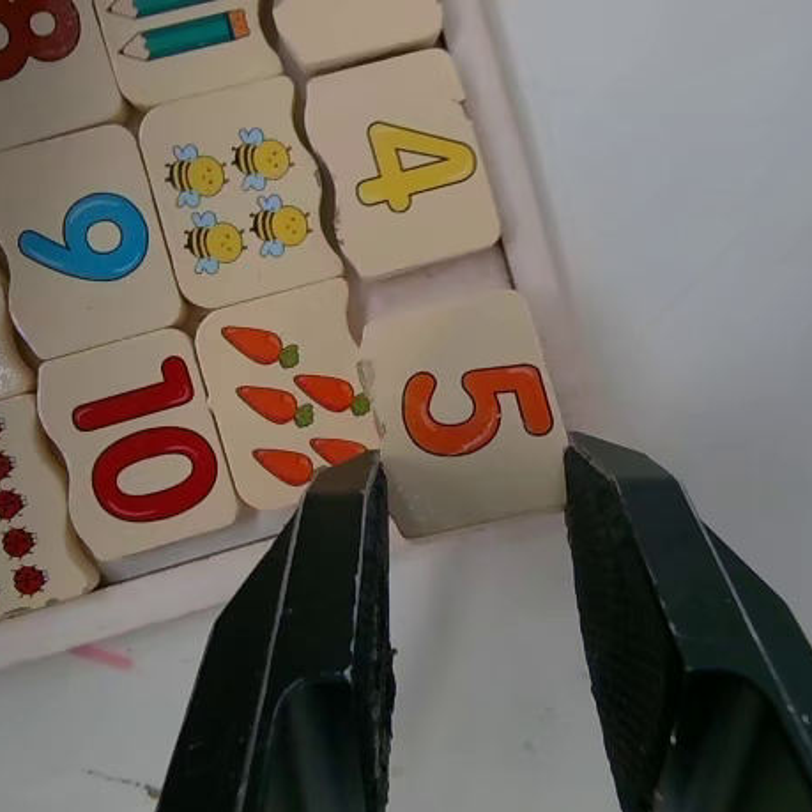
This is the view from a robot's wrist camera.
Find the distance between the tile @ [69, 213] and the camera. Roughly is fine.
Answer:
0.11 metres
